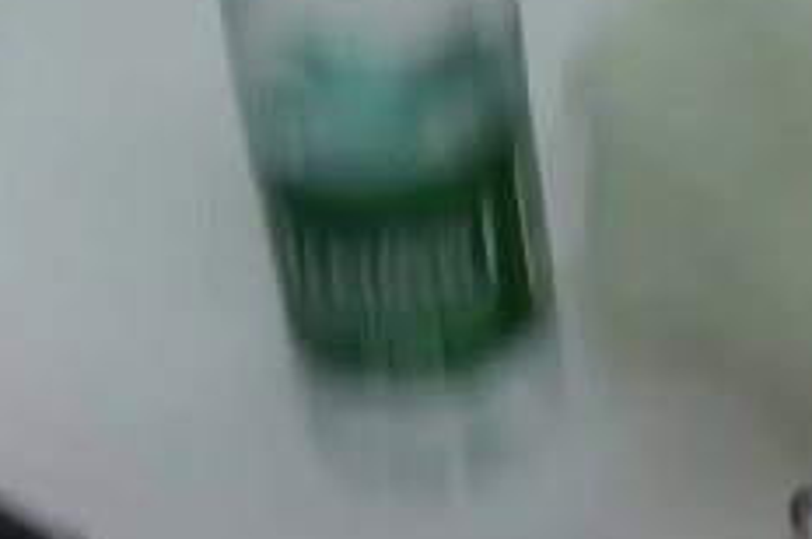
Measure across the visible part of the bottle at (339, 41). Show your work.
True size: about 5.7 cm
Opposite edges: (232, 55), (517, 20)
Size in the image = sqrt((517 - 232)^2 + (55 - 20)^2) = 287 px
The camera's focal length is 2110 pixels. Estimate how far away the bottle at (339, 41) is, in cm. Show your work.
Distance = focal length * true size / size in the image = 2110 * 5.7 / 287 = 41.9 cm
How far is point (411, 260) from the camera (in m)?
0.42
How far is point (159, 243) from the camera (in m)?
0.55
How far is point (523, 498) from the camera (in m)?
0.45
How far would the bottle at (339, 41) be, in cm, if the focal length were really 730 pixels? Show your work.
Distance = focal length * true size / size in the image = 730 * 5.7 / 287 = 14.5 cm
